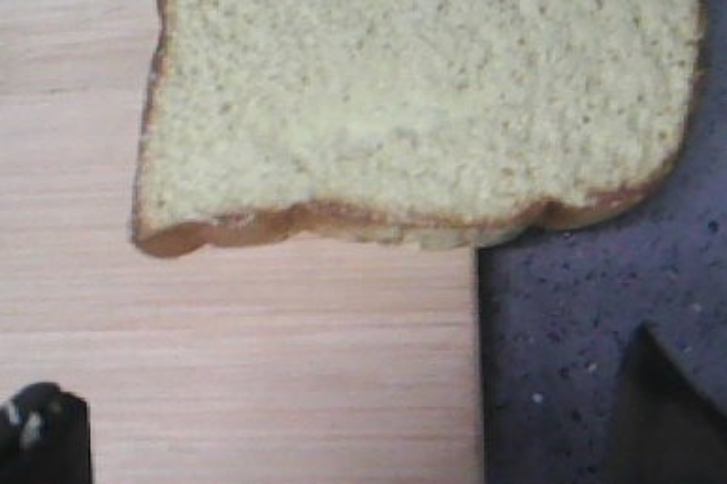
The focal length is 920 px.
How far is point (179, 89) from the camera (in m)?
0.24
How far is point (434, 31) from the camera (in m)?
0.24
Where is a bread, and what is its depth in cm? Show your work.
Position in the image: (430, 40)
Edges: (157, 50), (699, 34)
Span in the image = sqrt((699 - 157)^2 + (50 - 34)^2) = 542 px
Physical span ≈ 13.8 cm
Depth = focal length * physical span / span in the image = 920 * 13.8 / 542 = 23.4 cm
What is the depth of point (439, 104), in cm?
23.1
